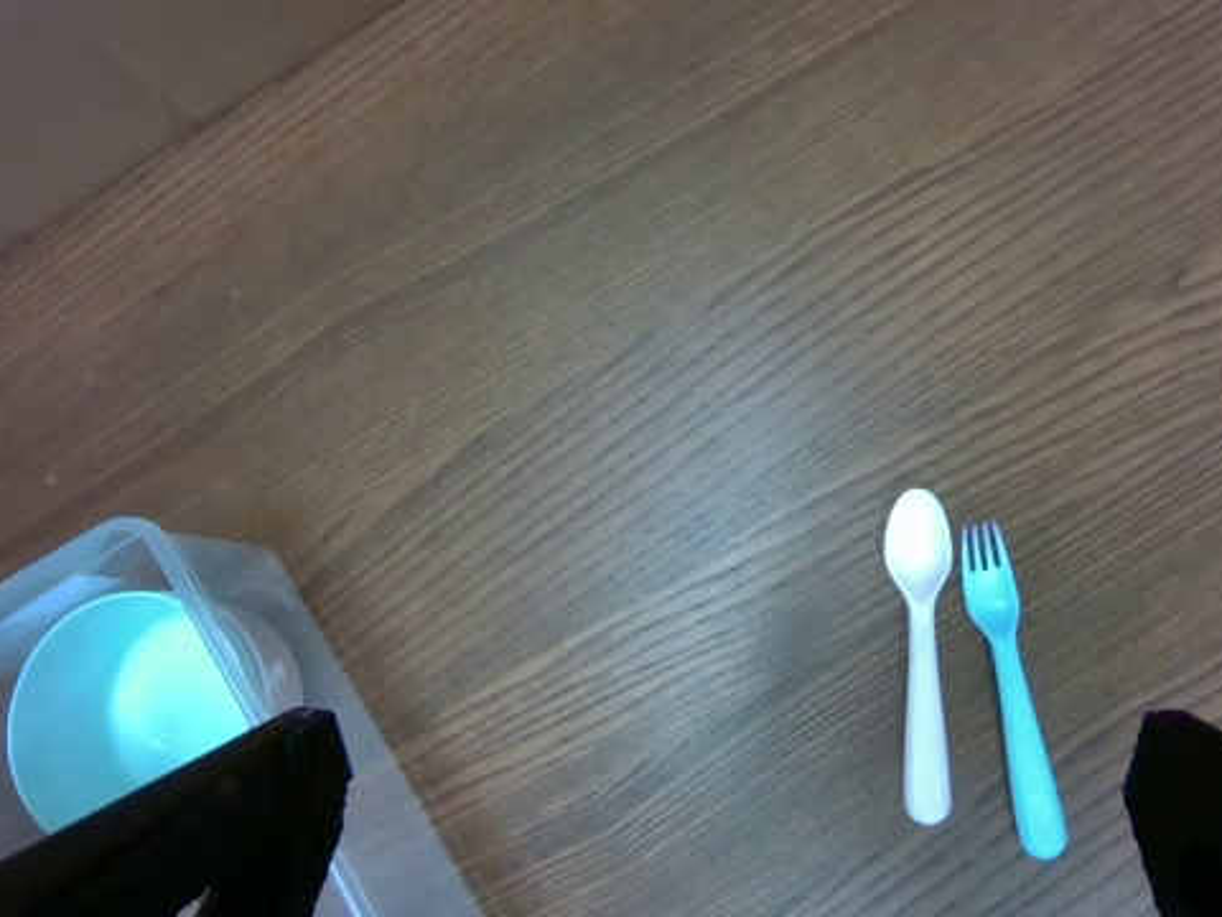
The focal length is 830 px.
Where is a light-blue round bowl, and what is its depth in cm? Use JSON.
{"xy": [123, 709], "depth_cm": 42.1}
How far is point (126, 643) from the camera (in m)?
0.417
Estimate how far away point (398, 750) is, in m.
0.431
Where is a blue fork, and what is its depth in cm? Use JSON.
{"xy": [989, 571], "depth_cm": 40.2}
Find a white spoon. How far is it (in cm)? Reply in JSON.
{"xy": [920, 533], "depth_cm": 40.4}
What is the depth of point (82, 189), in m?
0.483
